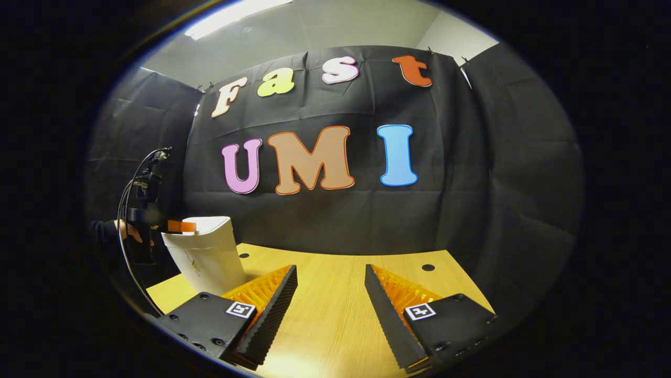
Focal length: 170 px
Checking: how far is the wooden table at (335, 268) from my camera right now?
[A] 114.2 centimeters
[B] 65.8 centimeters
B

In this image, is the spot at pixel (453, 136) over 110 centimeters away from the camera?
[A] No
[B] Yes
A

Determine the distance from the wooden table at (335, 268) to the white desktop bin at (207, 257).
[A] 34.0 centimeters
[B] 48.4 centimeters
B

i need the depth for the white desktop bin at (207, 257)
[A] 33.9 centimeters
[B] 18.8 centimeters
A

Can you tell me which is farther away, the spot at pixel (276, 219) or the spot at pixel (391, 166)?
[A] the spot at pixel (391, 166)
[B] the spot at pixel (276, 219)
B

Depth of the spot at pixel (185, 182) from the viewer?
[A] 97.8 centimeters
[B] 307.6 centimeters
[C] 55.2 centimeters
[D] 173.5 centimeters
A

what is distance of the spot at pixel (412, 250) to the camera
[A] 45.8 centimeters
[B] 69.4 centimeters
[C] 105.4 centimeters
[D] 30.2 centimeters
B

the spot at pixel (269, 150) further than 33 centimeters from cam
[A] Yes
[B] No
A

